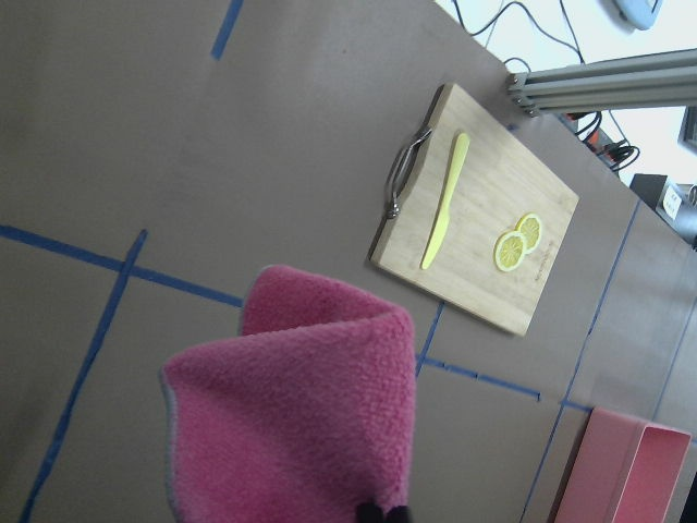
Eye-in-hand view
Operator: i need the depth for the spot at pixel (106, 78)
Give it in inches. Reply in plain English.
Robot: The spot at pixel (106, 78) lies at roughly 16.4 in from the camera.
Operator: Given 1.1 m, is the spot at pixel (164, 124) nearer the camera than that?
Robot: yes
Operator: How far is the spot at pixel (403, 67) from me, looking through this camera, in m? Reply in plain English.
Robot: From the lens, the spot at pixel (403, 67) is about 0.582 m away.
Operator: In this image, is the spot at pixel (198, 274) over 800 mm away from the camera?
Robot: no
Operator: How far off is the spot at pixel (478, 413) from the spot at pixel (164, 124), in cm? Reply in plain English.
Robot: distance from the spot at pixel (164, 124) to the spot at pixel (478, 413) is roughly 60.7 cm
